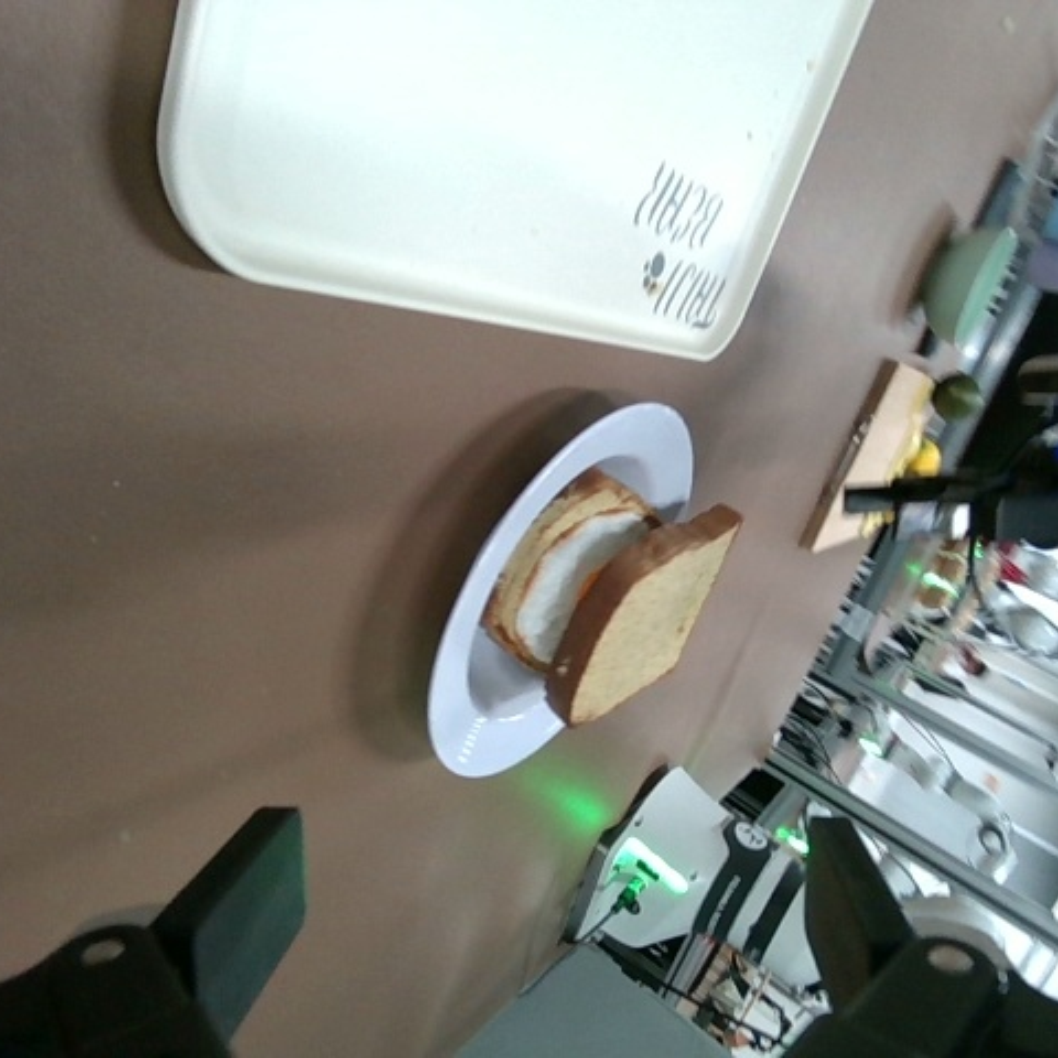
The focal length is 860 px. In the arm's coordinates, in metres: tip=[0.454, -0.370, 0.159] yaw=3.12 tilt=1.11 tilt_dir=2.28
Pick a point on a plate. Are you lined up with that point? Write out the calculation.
Plate: at (488, 715)
Where the gripper would land if lowered straight down: (87, 510)
Error right in the picture ≈ 0.105 m
Error up in the picture ≈ -0.225 m
Picture right, in the arm's axes = (cos(yaw), sin(yaw)) = (cos(3.12), sin(3.12)) = (-1.000, 0.022)
Picture up, in the arm's axes = (-sin(yaw), cos(yaw)) = (-0.022, -1.000)
Move = error right * picture right + error up * picture up = 0.105 * (-1.000, 0.022) + (-0.225) * (-0.022, -1.000) = (-0.100, 0.227) m
Goal = tip + move = (0.454, -0.370) + (-0.100, 0.227) = (0.354, -0.143) m
Distance to move = sqrt((-0.100)^2 + 0.227^2) = 0.248 m
Lined up (within 0.02 m)? 0.248 >= 0.02, so no
